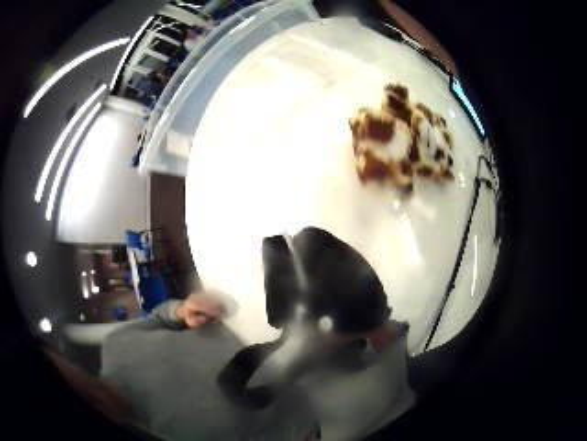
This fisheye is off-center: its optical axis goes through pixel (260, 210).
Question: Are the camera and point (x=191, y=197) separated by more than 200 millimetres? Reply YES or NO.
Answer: YES

